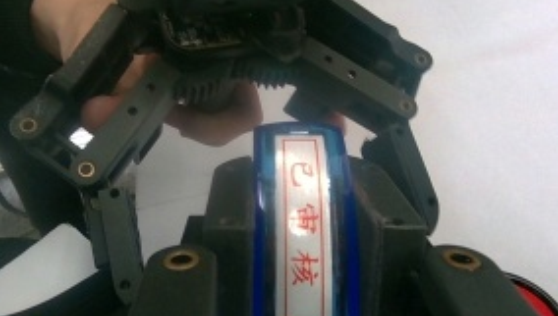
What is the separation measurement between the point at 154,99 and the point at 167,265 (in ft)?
0.270

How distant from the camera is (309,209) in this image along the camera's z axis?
0.085 m

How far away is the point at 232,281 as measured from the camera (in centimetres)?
7.5

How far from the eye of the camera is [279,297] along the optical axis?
0.081m

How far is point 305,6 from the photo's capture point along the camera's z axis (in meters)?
0.167

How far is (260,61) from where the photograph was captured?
0.155m

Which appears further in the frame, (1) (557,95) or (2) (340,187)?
(1) (557,95)

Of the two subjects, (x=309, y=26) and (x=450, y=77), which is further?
(x=450, y=77)

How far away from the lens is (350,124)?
377 millimetres

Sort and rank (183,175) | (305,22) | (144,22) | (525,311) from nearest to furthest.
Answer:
(525,311) → (144,22) → (305,22) → (183,175)

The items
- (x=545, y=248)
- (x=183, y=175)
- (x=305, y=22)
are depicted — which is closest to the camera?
(x=305, y=22)

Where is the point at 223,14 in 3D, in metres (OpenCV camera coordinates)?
(-0.019, -0.048, 0.143)

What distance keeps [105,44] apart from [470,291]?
0.126 meters

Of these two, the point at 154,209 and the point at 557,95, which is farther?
the point at 557,95

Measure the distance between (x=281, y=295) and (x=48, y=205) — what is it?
1.592ft

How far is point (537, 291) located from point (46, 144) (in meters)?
0.269

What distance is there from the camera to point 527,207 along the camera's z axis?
30.9 centimetres

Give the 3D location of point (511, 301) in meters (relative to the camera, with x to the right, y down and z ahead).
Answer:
(0.033, 0.021, 0.062)

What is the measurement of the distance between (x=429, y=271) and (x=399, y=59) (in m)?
0.118

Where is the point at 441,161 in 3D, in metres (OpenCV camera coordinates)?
(0.127, 0.003, 0.343)

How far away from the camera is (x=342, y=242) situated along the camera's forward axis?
84mm

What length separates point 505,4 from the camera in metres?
0.480

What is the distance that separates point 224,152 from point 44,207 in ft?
0.874
